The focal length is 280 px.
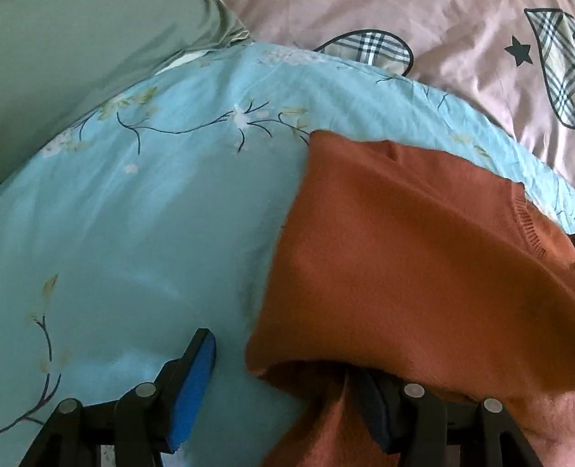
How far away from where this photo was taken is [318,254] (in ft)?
0.402

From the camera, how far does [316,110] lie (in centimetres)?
24.9

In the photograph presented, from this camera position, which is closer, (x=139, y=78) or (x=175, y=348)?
(x=175, y=348)

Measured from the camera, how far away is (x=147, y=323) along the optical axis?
11.3 centimetres

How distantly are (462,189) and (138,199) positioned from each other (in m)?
0.250

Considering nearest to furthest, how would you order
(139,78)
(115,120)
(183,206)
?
1. (183,206)
2. (115,120)
3. (139,78)

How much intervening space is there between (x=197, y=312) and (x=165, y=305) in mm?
16

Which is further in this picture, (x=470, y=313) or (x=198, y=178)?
(x=198, y=178)

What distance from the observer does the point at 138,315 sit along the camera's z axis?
115mm

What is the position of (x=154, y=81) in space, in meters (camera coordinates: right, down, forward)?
(-0.144, -0.173, 0.258)

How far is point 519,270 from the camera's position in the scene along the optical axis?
12.4 centimetres

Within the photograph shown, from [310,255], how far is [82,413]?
0.106 metres

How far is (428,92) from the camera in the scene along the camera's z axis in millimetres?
321

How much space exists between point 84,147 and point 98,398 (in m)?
0.194

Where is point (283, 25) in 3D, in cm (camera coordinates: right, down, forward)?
(-0.3, -31.1, 33.9)

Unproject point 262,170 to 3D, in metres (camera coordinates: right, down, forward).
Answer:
(-0.017, -0.043, 0.191)

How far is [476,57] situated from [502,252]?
329 millimetres

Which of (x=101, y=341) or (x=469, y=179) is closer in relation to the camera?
(x=101, y=341)

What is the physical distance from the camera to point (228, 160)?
0.631 ft

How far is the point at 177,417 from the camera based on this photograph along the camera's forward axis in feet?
0.212

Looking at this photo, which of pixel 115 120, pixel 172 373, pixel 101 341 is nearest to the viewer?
pixel 172 373

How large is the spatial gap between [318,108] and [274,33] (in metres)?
0.214

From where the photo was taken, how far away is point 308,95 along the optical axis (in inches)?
10.38
